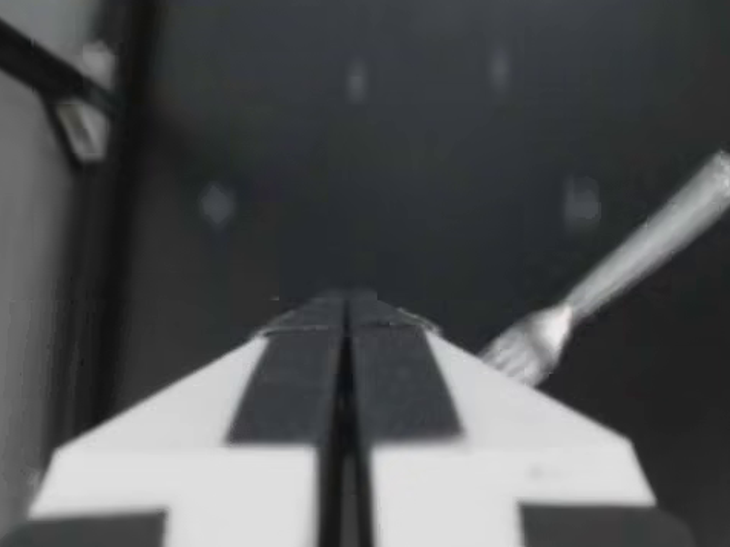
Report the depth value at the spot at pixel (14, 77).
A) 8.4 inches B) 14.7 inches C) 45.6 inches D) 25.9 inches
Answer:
D)
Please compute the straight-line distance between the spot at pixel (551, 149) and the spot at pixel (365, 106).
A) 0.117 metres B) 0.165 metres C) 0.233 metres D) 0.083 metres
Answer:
A)
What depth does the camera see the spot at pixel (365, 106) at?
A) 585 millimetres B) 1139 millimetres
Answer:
A)
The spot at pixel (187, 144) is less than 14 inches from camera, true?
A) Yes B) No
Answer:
B)
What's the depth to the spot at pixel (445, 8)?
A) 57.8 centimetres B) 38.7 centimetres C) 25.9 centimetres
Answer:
A)
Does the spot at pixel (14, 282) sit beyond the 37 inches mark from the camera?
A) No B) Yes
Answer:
A)
